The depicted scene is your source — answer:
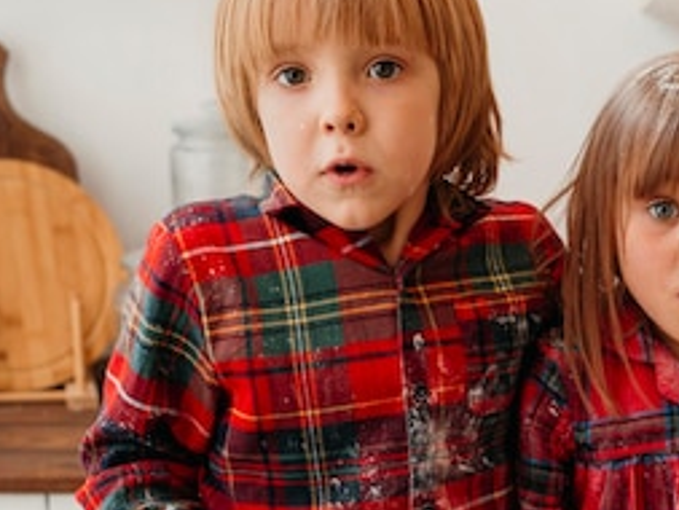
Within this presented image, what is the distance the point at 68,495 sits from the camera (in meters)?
2.29

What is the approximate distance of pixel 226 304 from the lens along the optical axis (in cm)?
148

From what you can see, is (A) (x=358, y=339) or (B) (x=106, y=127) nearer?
(A) (x=358, y=339)

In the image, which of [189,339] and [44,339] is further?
[44,339]

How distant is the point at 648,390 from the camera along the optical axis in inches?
58.2

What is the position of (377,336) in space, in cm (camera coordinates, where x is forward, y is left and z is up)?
(150, -3, -6)

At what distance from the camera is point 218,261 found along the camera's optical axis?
1.49 m

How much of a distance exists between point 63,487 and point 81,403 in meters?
0.25

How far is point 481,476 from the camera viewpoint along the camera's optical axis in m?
1.50

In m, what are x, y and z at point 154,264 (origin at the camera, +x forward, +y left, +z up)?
(1.50, 0.14, -0.01)

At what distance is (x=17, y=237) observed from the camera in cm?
257

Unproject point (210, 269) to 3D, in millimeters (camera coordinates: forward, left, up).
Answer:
(1489, 97, -11)

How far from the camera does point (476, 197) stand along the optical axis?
5.19 feet

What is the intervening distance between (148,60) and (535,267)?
1238 mm

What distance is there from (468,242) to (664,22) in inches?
45.1

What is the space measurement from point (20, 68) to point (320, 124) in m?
1.39

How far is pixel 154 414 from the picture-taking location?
148 centimetres

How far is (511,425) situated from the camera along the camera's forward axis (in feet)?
5.02

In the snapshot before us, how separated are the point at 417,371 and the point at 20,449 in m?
0.99

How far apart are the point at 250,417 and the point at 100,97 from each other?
129cm

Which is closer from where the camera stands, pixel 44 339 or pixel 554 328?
pixel 554 328
